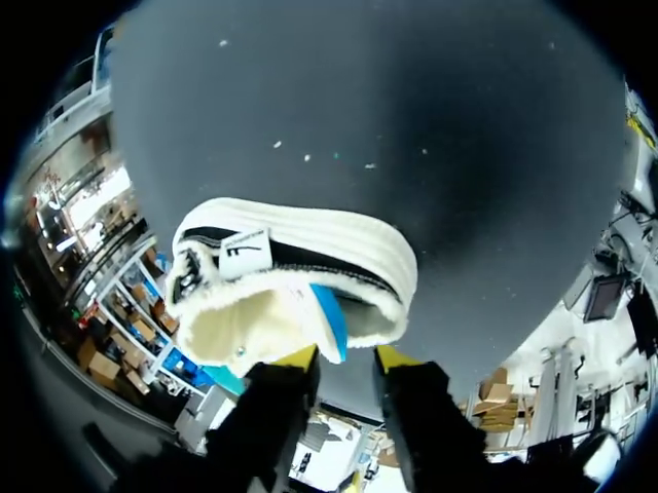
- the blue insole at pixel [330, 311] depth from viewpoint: 10.2 centimetres.
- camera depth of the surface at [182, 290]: 11.1 centimetres.
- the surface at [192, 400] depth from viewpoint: 274.2 centimetres.
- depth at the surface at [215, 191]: 16.7 centimetres.
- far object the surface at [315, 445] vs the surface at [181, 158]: The surface at [315, 445].
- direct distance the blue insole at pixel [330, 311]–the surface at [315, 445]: 334.5 centimetres.
